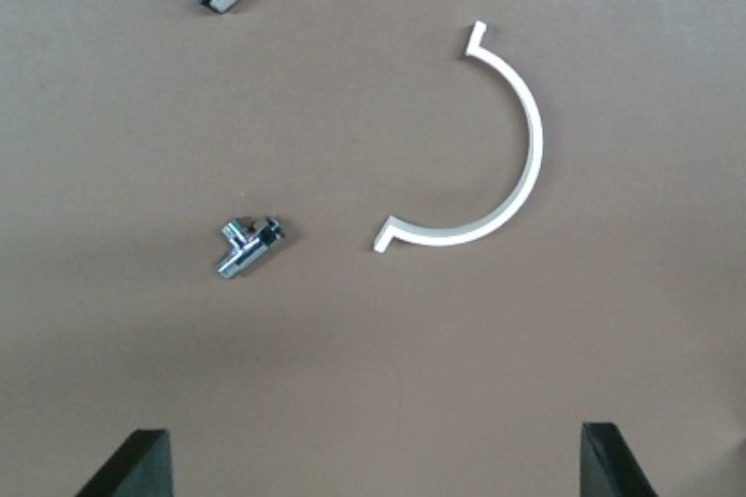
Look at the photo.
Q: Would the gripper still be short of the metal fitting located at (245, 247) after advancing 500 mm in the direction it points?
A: No
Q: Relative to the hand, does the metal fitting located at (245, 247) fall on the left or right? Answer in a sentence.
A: To center on the metal fitting located at (245, 247), the arm must translate left.
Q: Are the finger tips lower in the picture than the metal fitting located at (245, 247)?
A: Yes.
